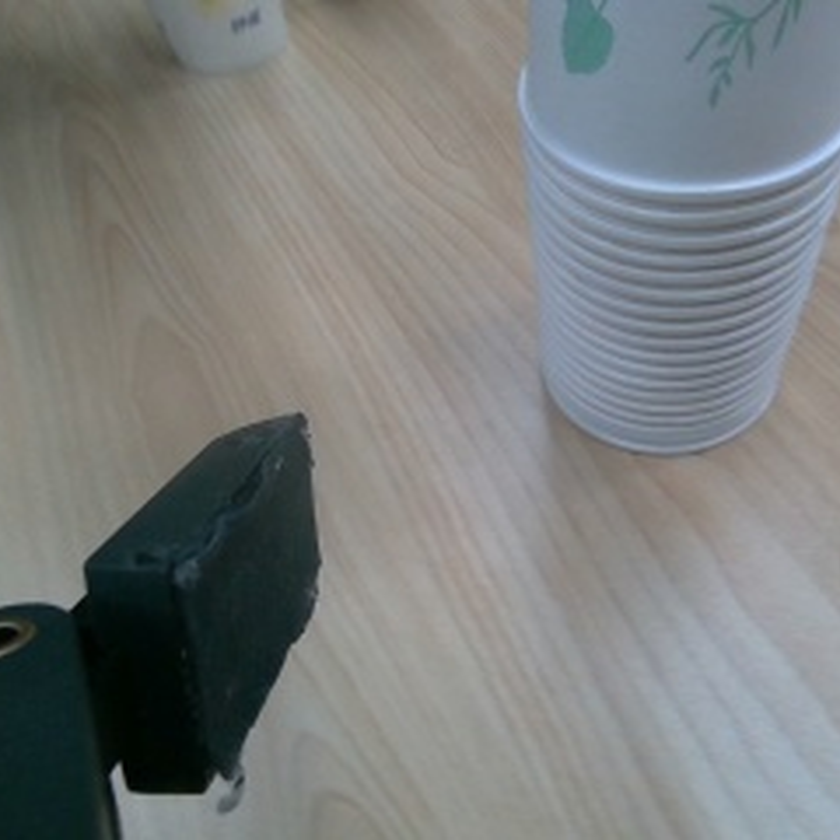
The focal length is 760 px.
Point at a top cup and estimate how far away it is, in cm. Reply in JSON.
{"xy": [691, 92], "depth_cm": 12.9}
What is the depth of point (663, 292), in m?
0.166
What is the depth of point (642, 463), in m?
0.219
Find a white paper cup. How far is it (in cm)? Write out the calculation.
Position in the image: (208, 40)
Opposite edges: (166, 36), (285, 36)
Size in pixels = 285 - 166 = 119 px
Physical size ≈ 5.2 cm
Depth = focal length · physical size / size in pixels = 760 · 5.2 / 119 = 33.2 cm
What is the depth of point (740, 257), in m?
0.158
